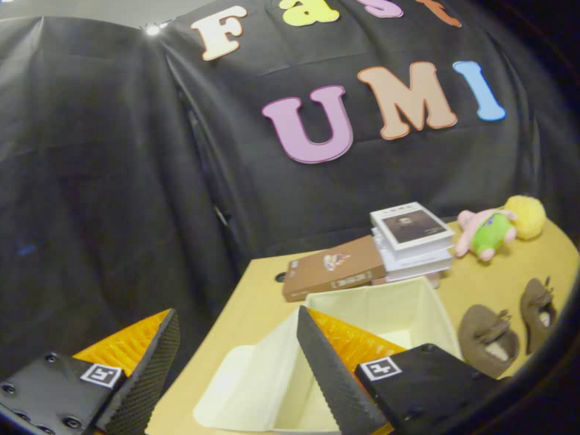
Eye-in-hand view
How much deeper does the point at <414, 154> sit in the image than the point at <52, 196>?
47 cm
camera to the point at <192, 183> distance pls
79 cm
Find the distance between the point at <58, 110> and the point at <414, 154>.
120 cm
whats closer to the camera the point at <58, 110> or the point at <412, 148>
the point at <58, 110>
